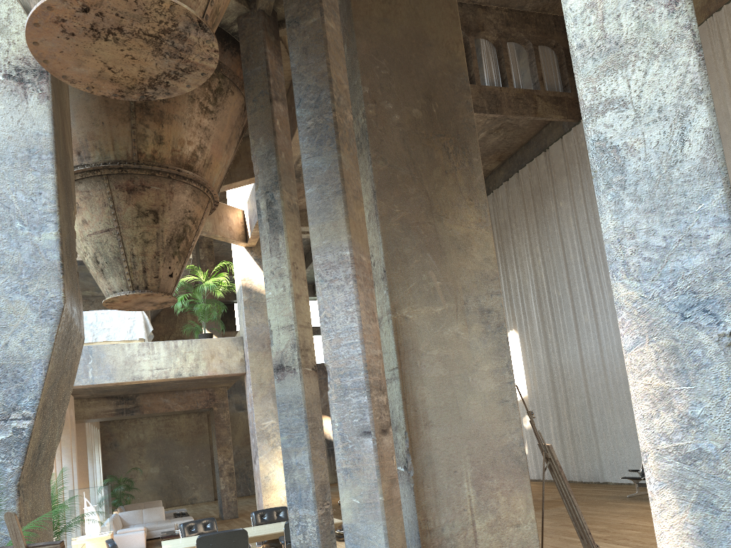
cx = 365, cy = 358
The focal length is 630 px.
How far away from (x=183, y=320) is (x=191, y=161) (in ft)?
70.6

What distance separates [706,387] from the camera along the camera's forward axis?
1.62 metres

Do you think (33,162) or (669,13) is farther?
(33,162)

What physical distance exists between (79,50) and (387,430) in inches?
112

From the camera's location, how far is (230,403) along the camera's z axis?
91.8 feet

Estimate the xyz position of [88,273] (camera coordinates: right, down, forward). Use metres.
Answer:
(-6.15, -1.89, 13.94)

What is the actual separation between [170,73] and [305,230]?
1785cm

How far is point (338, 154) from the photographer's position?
446 cm

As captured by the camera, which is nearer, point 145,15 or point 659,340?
point 659,340

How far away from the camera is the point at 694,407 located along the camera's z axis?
1629 mm

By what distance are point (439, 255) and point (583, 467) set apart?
12.0 m

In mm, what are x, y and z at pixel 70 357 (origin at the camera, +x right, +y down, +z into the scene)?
(-2310, -7, 4910)

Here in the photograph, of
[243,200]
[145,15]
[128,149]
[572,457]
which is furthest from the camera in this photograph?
[572,457]

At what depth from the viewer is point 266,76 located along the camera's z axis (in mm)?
6414

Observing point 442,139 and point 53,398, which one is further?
point 442,139

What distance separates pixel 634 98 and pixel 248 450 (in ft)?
89.5

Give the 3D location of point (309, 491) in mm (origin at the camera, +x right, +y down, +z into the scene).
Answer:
(-526, 1250, 5885)

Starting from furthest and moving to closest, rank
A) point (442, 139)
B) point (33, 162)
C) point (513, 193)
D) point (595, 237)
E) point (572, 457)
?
point (513, 193)
point (572, 457)
point (595, 237)
point (442, 139)
point (33, 162)

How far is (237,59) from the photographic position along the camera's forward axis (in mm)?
7097

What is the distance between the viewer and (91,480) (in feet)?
68.3

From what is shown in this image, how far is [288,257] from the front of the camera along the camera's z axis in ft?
20.2

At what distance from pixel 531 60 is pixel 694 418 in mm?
15797

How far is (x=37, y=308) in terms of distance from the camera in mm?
4164
